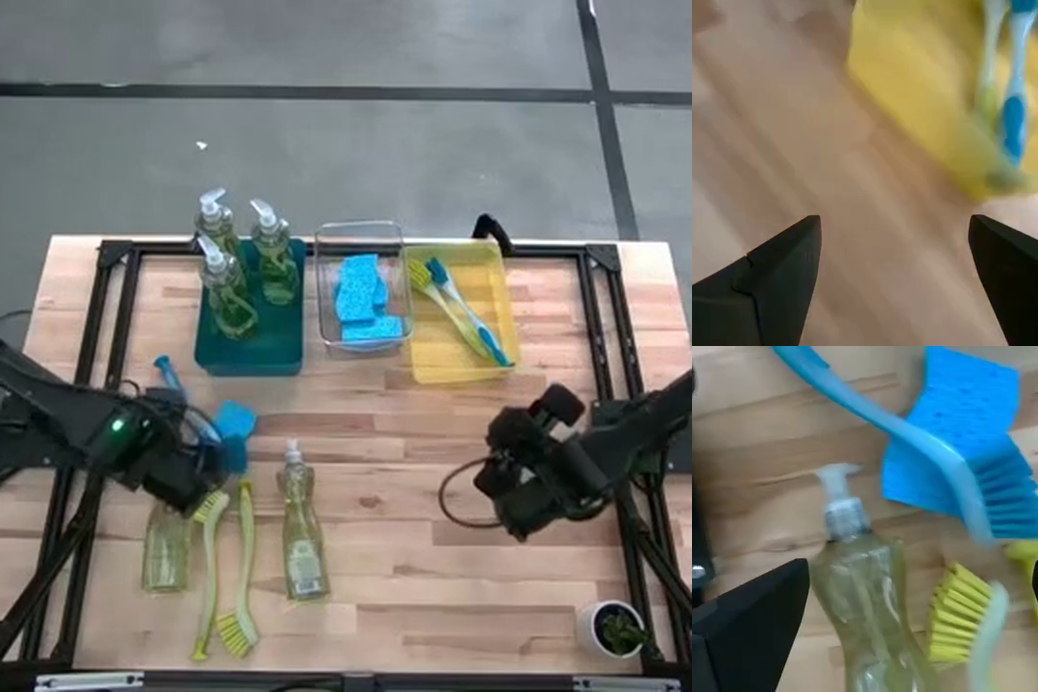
Query: Say the move that gets the fingers lined up with the blue brush at pixel (1002, 501). Answer in cm. Count right and down as positive.
Result: [5.2, -0.3]
Query: do i go right to grab the blue sponge at pixel (964, 413)? Answer yes or no.
Result: Yes.
Query: What vertical offset, in the gripper frame, lies between the bottle at pixel (863, 597) and the gripper's approach axis (cm)? Positive means down.
Result: 4.8
Query: How far to the side of the end effector does the bottle at pixel (863, 597) lie (cm)? Use signs: + is right.
Result: -3.1
Query: Along the line the hand is pointing, how far ahead of the fingertips does the blue sponge at pixel (964, 413) lie (cm)?
Result: 12.5
Query: how far is the blue brush at pixel (1002, 501) in front of gripper along the direction its pointing
Answer in cm.
Result: 8.2
Query: How far does the hand need to go straight ahead to be even with the bottle at pixel (863, 597) (cm)?
Result: 5.9
